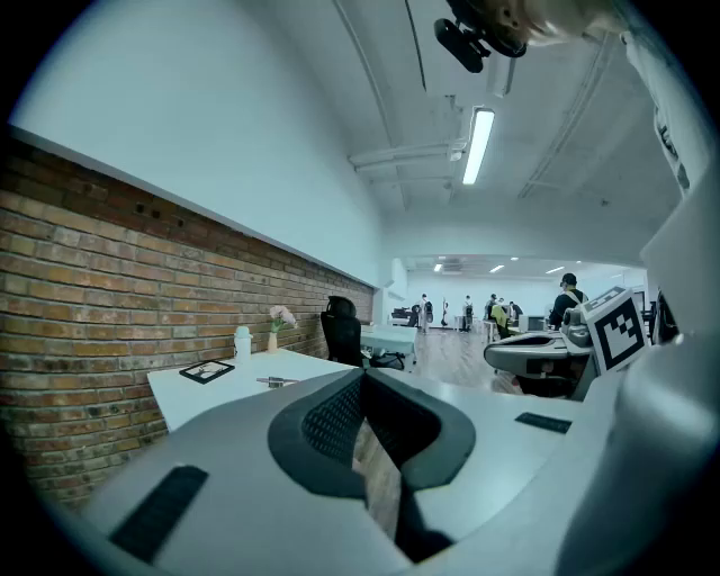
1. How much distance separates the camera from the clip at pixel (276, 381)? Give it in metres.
0.56 metres
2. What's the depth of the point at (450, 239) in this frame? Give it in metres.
2.84 metres
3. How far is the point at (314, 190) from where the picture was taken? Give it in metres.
1.18 metres
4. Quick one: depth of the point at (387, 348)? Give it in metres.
1.58 metres
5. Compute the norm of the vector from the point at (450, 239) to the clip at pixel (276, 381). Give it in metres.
3.26 metres
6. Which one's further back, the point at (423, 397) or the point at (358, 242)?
The point at (358, 242)
